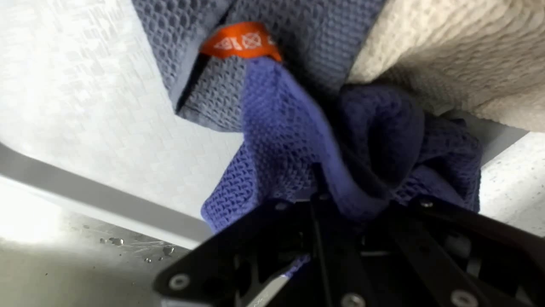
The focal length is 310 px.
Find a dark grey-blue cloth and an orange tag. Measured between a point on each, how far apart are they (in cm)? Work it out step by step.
Dark grey-blue cloth: pixel (315, 34), depth ≈ 12.3 cm
Orange tag: pixel (243, 41), depth ≈ 12.9 cm
Offset in the image plane ≈ 2.9 cm
Depth offset = 12.9 − 12.3 = 0.6 cm
Straight-line distance = √(offset in the image plane² + depth offset²) = √(2.9² + 0.6²) = 3.0 cm
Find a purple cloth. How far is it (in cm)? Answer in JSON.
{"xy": [281, 123], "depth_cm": 14.1}
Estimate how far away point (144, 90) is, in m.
0.177
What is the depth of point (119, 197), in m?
0.226
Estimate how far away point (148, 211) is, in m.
0.233
